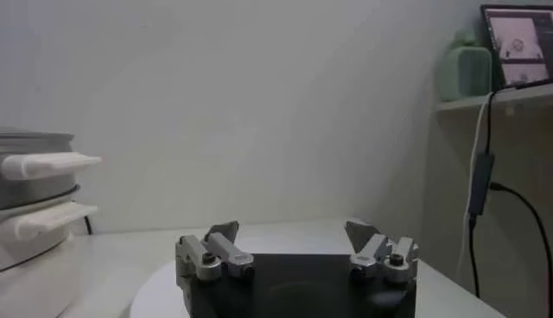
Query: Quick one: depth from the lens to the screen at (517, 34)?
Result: 761 millimetres.
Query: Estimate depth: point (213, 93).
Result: 665 millimetres.
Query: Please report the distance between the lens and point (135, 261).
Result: 500 millimetres.
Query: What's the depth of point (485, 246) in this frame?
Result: 806 millimetres.
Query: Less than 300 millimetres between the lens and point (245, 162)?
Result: No.
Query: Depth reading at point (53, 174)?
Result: 294 millimetres.
